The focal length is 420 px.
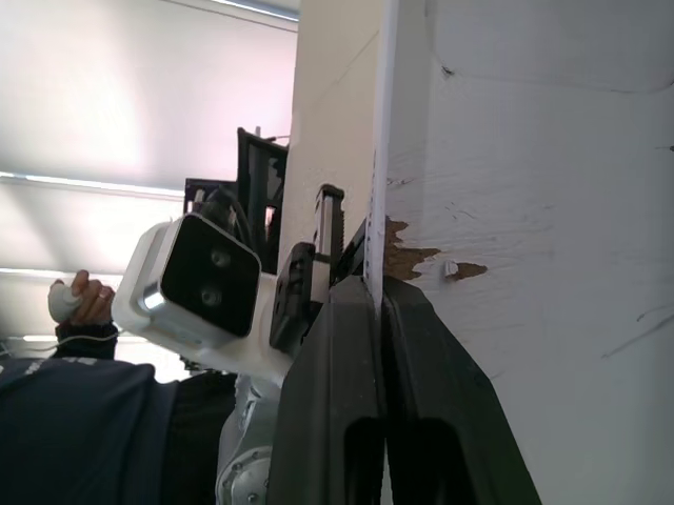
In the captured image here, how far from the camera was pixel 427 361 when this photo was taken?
0.07m

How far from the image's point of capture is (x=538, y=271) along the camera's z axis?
120mm

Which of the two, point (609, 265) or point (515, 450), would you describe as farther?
point (609, 265)

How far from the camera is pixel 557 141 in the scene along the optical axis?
12.3cm

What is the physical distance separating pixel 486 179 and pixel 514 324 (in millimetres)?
43

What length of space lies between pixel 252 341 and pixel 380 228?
0.308 feet

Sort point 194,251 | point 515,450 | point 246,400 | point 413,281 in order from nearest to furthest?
1. point 515,450
2. point 413,281
3. point 194,251
4. point 246,400

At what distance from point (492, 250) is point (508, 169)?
24 mm

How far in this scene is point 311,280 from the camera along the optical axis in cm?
15.1

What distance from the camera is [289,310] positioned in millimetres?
154

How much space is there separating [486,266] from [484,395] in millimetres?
61

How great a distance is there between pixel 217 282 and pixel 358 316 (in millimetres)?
92

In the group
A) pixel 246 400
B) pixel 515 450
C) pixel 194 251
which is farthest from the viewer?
pixel 246 400

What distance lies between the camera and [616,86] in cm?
13.0

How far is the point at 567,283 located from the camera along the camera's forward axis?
12.2cm

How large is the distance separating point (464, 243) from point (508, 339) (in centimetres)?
3.0

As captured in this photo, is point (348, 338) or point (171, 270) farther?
point (171, 270)

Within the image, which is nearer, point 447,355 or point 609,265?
point 447,355

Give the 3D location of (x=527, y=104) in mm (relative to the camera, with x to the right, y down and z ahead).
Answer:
(59, -45, 125)

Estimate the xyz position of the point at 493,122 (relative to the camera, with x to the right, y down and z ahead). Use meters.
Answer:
(0.048, -0.038, 0.122)

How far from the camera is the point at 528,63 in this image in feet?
0.41

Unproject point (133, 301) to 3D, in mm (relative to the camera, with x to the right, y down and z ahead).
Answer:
(-67, 17, 140)

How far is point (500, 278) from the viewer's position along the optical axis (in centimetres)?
11.9
